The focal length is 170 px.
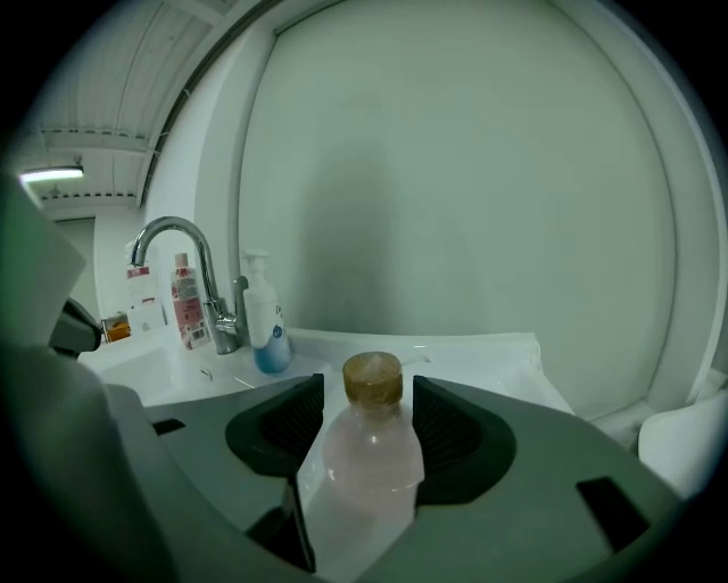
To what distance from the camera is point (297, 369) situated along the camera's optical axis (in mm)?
212

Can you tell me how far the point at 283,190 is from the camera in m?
0.400

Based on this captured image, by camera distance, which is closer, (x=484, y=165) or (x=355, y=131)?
(x=484, y=165)

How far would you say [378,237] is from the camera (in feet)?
1.095

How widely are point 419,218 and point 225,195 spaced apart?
1.975 feet

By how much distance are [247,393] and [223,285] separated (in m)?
0.565

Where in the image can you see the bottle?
(371,456)

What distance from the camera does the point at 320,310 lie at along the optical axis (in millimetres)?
409

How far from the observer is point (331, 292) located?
15.37 inches

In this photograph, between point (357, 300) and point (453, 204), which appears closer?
point (453, 204)

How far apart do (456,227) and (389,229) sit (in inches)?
4.96

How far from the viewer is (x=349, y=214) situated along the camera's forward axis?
0.347 m

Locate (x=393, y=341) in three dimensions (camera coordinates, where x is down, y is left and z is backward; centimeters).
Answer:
(6.5, -3.5, -21.8)

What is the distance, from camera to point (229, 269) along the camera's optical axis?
0.466 meters

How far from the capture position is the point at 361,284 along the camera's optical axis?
0.362 m

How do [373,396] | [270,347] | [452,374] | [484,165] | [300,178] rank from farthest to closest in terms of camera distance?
[300,178]
[484,165]
[270,347]
[452,374]
[373,396]

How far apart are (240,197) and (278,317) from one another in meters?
0.548

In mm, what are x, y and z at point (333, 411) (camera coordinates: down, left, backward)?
(127, 35, -158)
